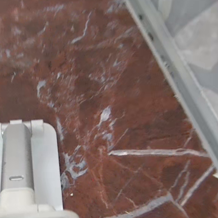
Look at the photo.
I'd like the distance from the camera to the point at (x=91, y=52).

~25.6 cm

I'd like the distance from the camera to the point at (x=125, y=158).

~23.6 cm

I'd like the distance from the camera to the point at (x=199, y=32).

~30.3 cm

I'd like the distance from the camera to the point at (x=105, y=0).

~27.4 cm

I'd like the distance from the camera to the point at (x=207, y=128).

~31.7 cm

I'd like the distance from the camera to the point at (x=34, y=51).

~24.1 cm

